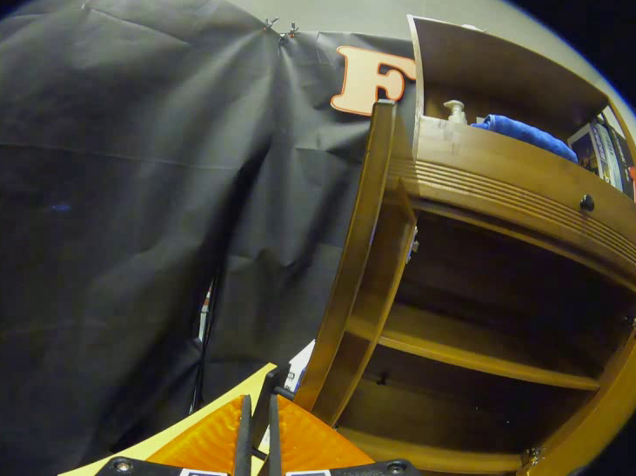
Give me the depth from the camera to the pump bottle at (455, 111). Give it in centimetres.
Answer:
around 55.5 cm
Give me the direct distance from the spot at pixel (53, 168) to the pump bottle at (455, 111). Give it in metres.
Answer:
around 0.841 m
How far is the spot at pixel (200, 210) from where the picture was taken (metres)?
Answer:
around 0.570 m
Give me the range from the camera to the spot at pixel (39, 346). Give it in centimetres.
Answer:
around 28.3 cm
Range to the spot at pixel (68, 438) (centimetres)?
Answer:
around 28.5 cm
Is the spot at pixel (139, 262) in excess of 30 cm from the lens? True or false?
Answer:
true
